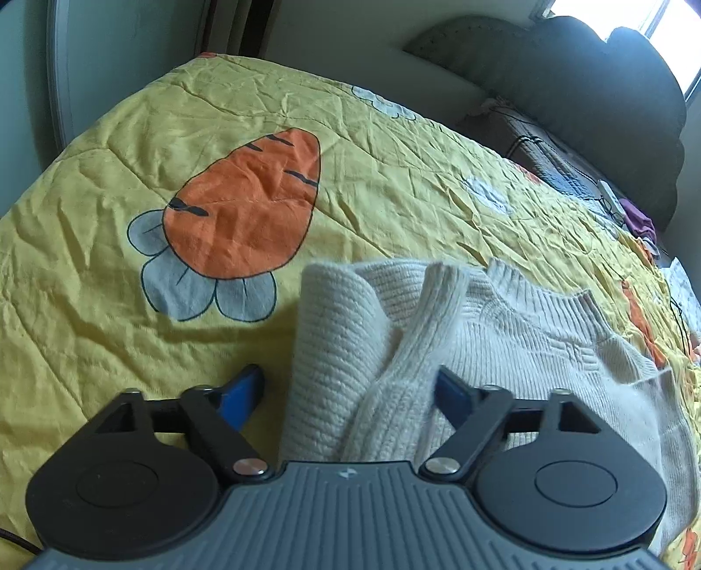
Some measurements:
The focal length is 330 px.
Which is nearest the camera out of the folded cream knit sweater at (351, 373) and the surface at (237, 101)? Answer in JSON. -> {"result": "folded cream knit sweater at (351, 373)"}
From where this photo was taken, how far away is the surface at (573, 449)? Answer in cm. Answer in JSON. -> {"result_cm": 5.7}
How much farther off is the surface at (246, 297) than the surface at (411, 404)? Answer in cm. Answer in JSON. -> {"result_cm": 5.2}
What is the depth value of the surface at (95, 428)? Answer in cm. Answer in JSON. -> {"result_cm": 6.5}
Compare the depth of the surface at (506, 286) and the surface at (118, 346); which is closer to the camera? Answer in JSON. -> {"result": "surface at (118, 346)"}
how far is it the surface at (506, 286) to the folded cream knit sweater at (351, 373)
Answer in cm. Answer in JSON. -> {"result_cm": 18.5}
